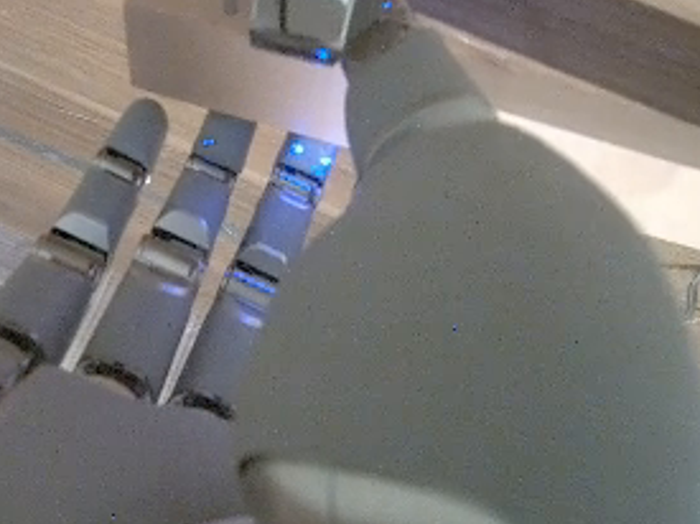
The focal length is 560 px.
Operator: Which one is deeper in the image, pixel (238, 29) or pixel (696, 214)?
Robot: pixel (696, 214)
Operator: what is distance of pixel (189, 192) to the camera
Robot: 12.9 centimetres
Operator: From the camera's point of view, which is nearer: pixel (686, 166) or pixel (579, 57)?
Robot: pixel (686, 166)
Operator: Depth reading at pixel (131, 92)?
Robot: 27.9 centimetres
